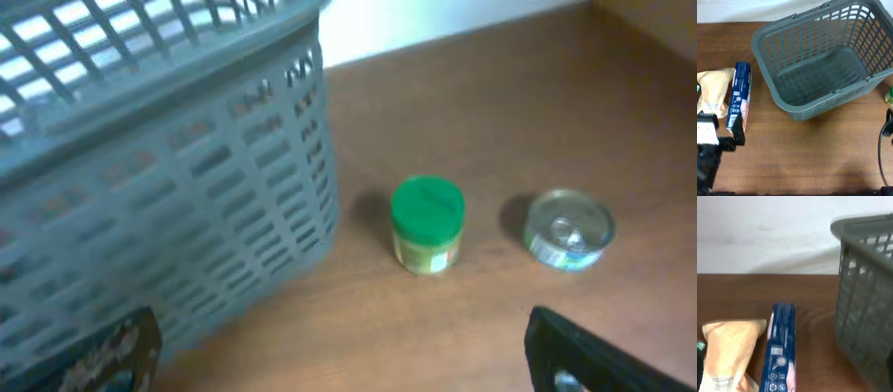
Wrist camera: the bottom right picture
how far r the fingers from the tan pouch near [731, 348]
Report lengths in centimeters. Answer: Roughly 33.8 centimeters.
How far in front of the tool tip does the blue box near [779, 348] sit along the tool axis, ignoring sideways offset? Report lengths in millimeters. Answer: Roughly 187 millimeters.
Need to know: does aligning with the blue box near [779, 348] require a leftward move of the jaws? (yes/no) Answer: Yes.
